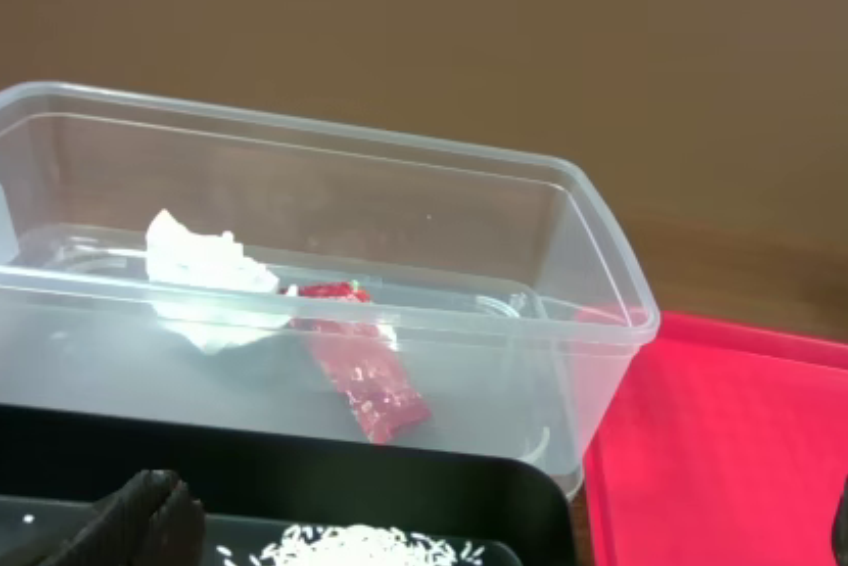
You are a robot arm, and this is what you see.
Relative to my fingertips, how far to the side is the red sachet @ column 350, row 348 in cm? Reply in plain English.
The side offset from the fingertips to the red sachet @ column 350, row 348 works out to 6.4 cm to the left.
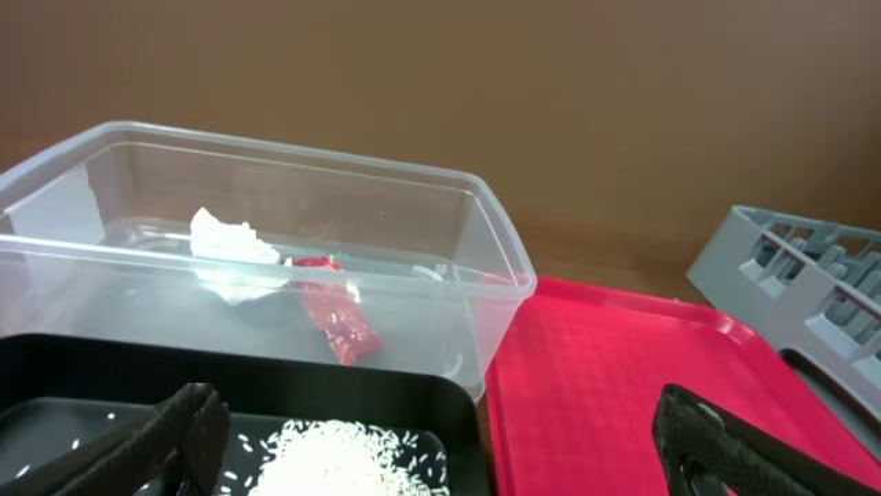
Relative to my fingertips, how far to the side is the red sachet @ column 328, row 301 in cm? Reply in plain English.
The side offset from the fingertips to the red sachet @ column 328, row 301 works out to 6.4 cm to the left.
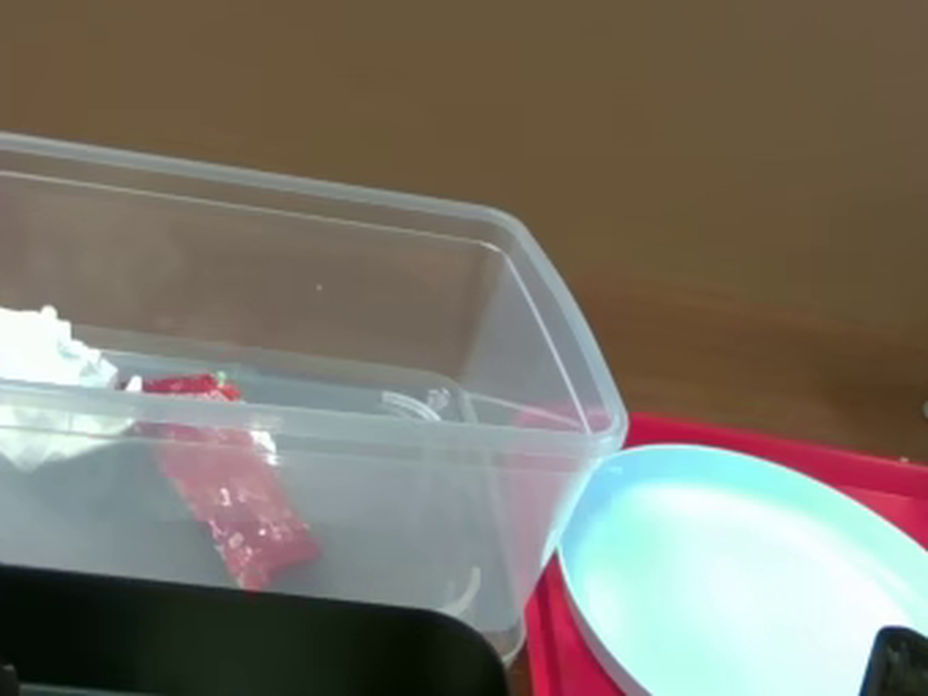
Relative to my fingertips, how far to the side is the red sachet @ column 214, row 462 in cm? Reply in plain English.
The side offset from the fingertips to the red sachet @ column 214, row 462 works out to 6.4 cm to the left.
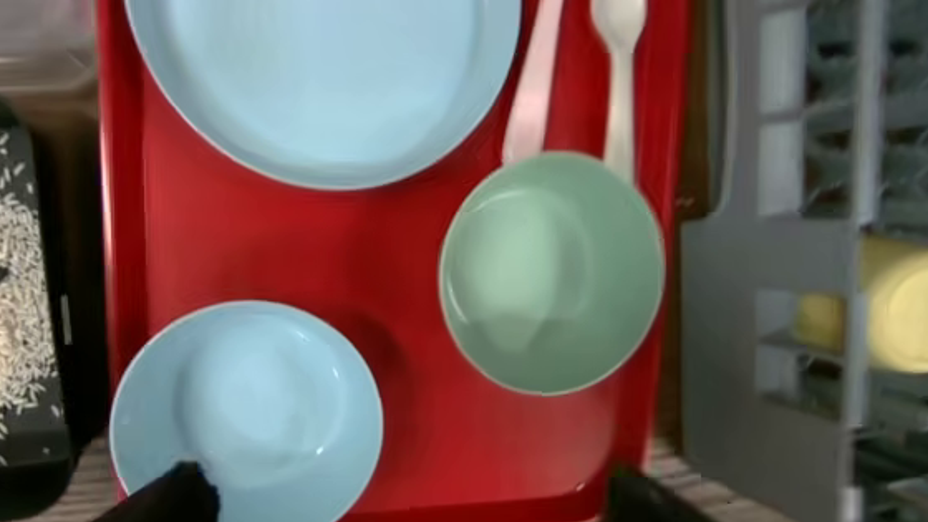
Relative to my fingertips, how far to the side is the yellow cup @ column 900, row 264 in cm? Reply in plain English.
The side offset from the fingertips to the yellow cup @ column 900, row 264 works out to 21.9 cm to the right.
